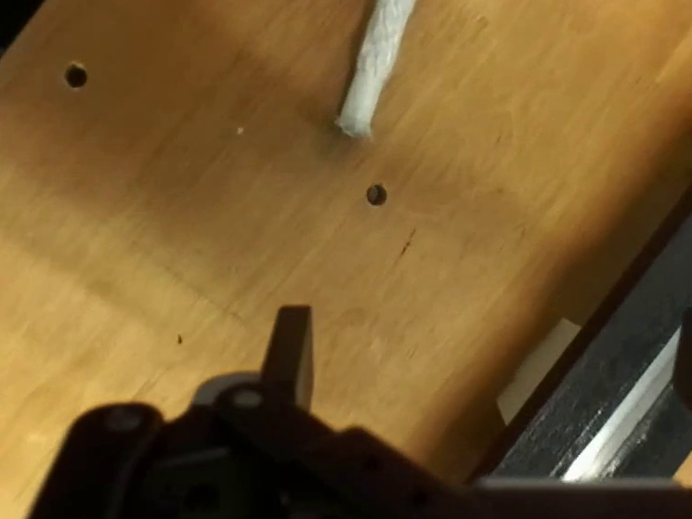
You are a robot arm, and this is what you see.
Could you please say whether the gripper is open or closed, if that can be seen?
Unclear; only part is visible
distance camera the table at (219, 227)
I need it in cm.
29.6 centimetres
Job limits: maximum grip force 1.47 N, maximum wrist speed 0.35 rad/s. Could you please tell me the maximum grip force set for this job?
1.47 N
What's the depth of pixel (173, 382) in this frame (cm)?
30.5 centimetres
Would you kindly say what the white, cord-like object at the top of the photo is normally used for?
It looks like a rope or cord, which is normally used for tying or pulling things.
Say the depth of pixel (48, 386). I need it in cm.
29.8 centimetres
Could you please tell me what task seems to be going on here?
Possibly handling a white rope
